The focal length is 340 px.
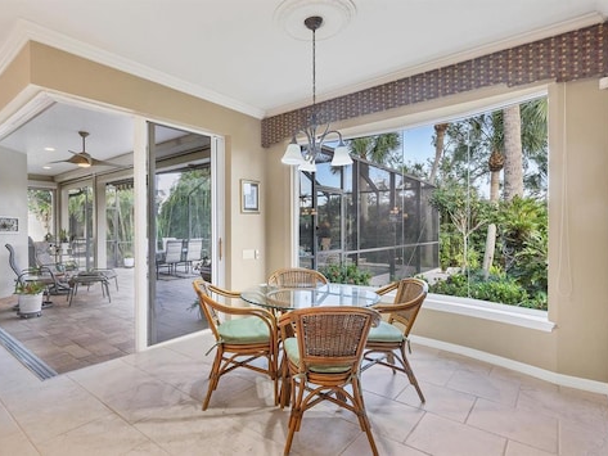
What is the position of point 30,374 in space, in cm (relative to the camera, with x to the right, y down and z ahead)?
(-234, 125, 271)

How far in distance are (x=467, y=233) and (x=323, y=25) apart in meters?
2.40

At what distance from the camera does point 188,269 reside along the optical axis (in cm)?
390

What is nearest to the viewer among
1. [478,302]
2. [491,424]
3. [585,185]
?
[491,424]

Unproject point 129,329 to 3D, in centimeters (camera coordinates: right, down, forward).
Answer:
(-219, 127, 408)

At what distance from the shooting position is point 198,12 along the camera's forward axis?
7.72 feet

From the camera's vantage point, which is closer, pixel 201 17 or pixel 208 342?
pixel 201 17

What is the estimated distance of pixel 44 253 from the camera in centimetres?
596

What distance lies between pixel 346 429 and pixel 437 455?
1.66 ft

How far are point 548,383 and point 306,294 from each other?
79.2 inches

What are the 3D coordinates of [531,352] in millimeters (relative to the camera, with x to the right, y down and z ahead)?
(1848, 1025, 2996)

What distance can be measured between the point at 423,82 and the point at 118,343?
13.5ft

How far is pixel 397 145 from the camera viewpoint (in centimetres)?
398

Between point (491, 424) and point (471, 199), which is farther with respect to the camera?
point (471, 199)

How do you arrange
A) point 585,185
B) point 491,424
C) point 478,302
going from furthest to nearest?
point 478,302
point 585,185
point 491,424

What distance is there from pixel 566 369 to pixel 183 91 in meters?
4.23

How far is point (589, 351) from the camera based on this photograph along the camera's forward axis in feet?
9.05

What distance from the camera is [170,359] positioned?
3.11 metres

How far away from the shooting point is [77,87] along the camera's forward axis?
2.68m

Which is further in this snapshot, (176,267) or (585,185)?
(176,267)

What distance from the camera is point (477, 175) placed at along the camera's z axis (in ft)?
11.6

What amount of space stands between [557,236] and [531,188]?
595mm

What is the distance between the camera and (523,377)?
9.72 feet
